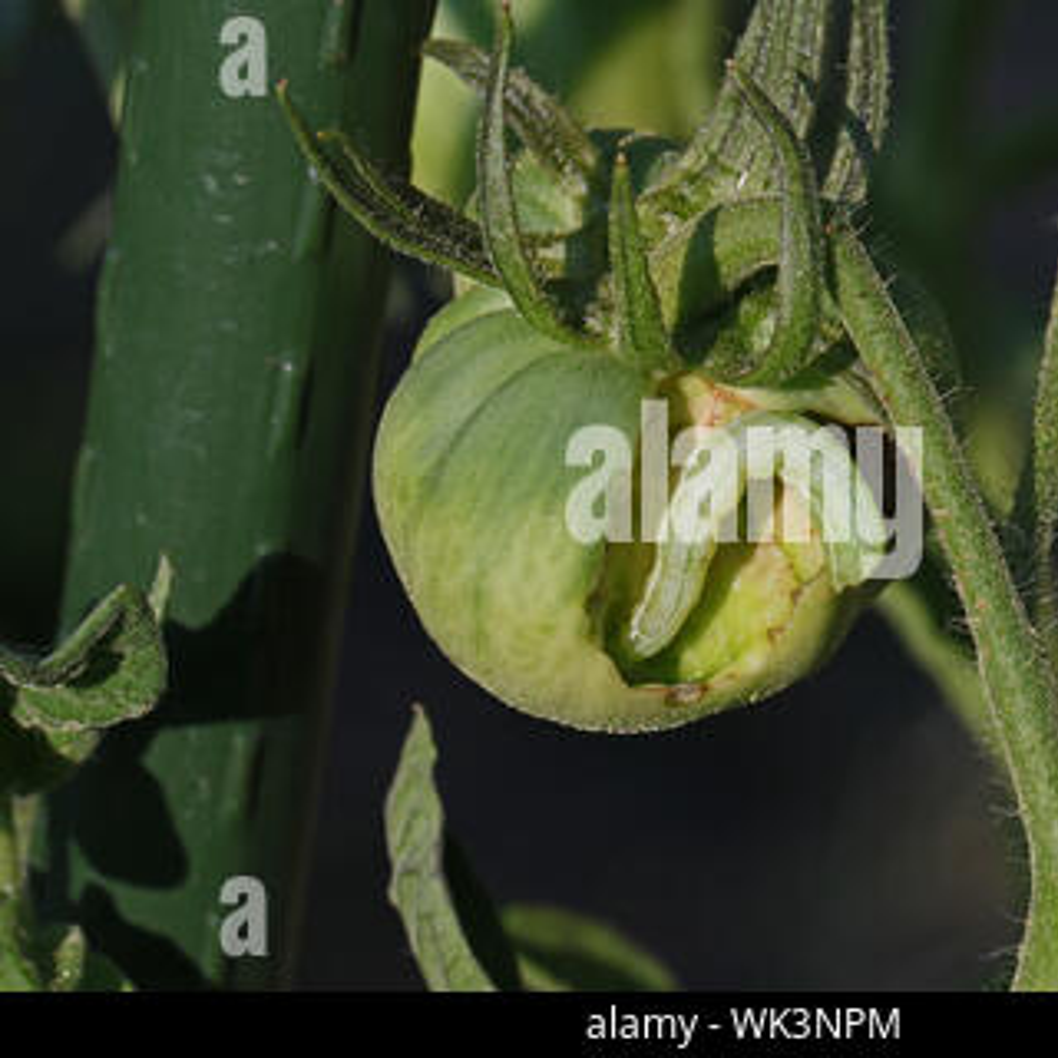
Prompt: Give your best guess for how wide the green tomato is. In centimetres, please.
Response: about 4.1 cm

Prompt: Looking at this photo, what's the depth of the hairy plant stem seen at (x=973, y=576) (centimetres)?
Response: about 27.4 cm

